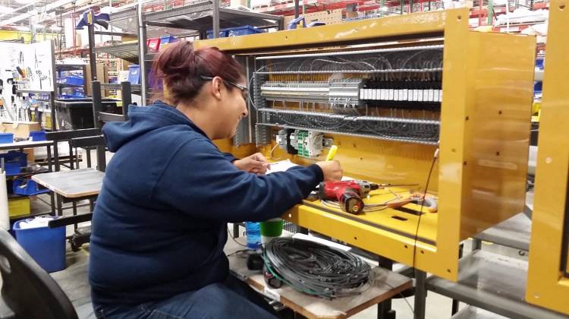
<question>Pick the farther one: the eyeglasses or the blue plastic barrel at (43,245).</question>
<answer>blue plastic barrel</answer>
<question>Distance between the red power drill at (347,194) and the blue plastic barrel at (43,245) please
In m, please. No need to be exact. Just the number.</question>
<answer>2.3</answer>
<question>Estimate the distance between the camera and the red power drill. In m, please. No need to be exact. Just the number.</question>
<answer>1.9</answer>
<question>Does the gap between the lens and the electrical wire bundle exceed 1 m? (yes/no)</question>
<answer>yes</answer>
